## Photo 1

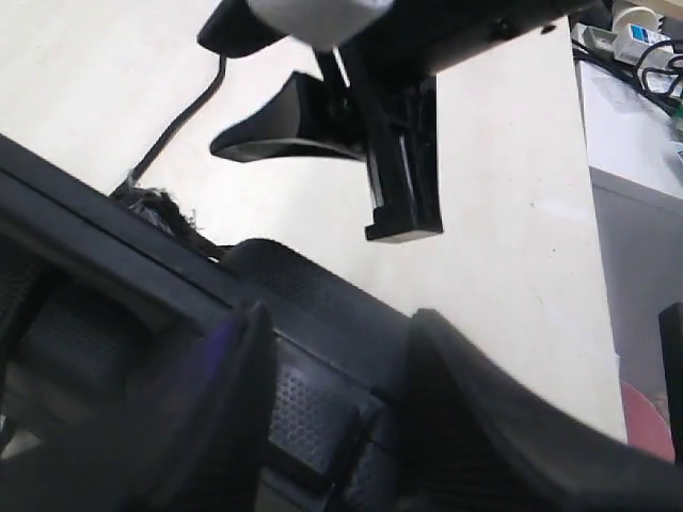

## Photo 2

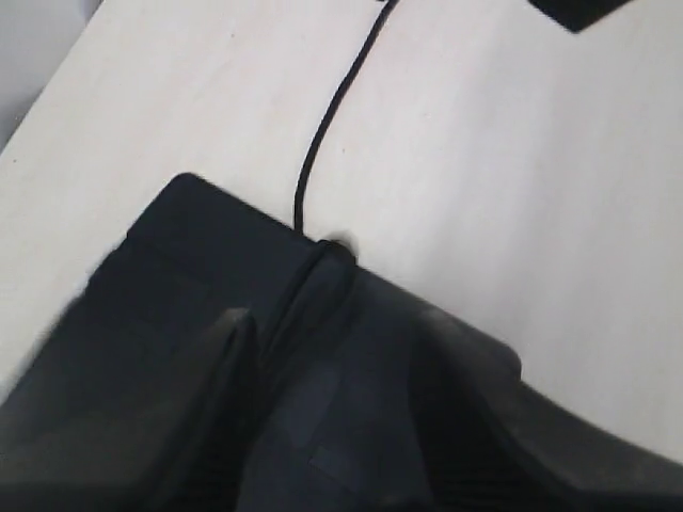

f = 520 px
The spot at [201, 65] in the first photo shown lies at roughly forty-five centimetres from the camera.
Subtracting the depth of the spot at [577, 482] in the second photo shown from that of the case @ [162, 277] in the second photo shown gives twenty-nine centimetres.
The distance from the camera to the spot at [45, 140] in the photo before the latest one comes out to thirty-eight centimetres.
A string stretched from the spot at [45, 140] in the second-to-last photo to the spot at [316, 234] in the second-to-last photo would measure twenty centimetres.
